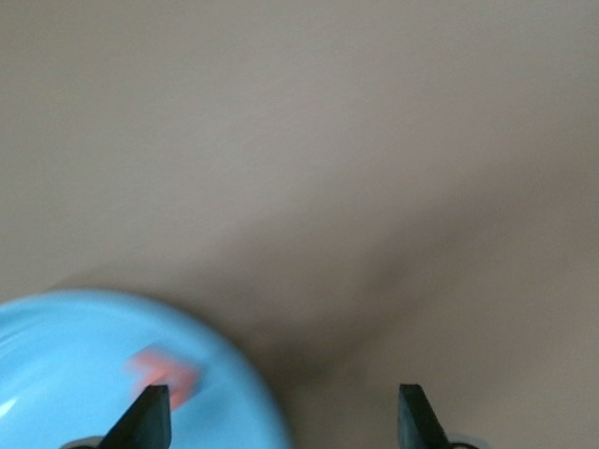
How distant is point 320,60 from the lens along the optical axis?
0.23m

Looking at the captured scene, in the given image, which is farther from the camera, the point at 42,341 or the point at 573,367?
the point at 573,367

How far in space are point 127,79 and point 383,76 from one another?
132mm

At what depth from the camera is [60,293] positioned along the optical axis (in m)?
0.23

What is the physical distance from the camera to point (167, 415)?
0.501 ft

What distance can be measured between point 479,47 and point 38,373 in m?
0.29

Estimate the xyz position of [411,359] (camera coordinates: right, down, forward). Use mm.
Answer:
(62, 74, 240)

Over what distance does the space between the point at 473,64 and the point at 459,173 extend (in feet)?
0.19

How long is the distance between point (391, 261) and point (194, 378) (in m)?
0.12

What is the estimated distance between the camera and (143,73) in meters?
0.23

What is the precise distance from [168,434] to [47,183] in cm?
14.6

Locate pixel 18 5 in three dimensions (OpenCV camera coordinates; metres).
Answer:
(-0.140, -0.109, 0.225)

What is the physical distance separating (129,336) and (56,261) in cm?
5.5

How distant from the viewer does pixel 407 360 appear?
0.788ft

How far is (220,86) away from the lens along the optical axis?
231mm

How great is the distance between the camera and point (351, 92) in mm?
235

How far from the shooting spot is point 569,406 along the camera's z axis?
244 mm

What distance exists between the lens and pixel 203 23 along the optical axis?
23.0 cm

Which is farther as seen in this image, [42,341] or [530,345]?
[530,345]

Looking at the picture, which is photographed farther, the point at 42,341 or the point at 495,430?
the point at 495,430

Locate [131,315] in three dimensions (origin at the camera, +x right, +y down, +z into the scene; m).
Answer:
(-0.080, 0.043, 0.212)
